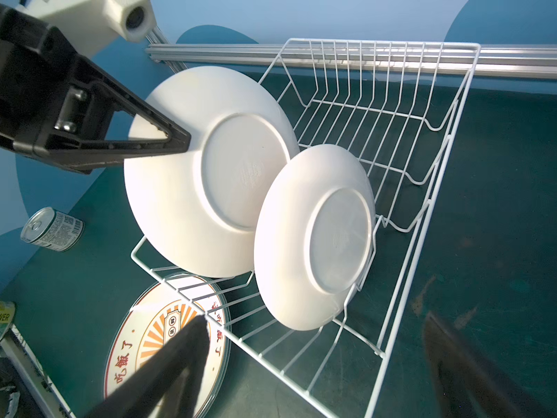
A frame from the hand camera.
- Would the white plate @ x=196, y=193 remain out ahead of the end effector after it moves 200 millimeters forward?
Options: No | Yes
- No
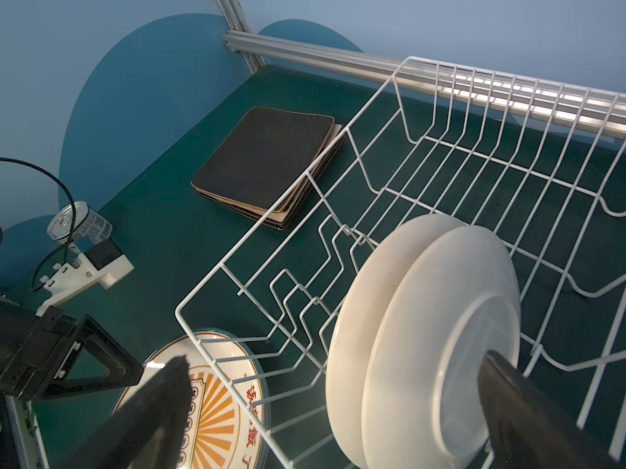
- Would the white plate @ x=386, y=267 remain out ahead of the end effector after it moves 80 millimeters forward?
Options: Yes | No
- Yes
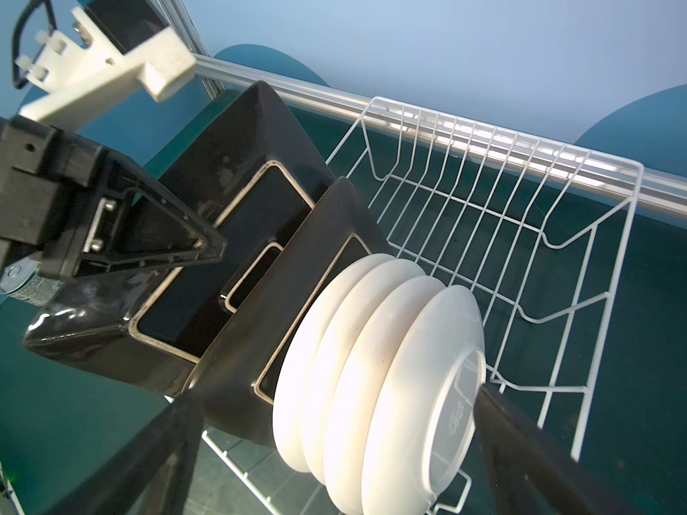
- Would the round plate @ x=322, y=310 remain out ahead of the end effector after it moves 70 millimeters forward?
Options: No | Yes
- Yes
